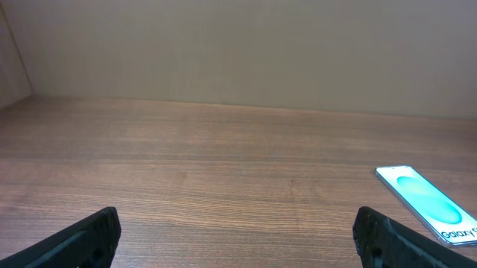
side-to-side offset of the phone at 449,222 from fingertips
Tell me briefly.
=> 277 millimeters right, approximately.
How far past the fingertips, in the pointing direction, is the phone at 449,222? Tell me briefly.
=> Approx. 161 millimeters.
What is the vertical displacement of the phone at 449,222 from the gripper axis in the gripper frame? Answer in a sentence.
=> It's 170 millimeters down.
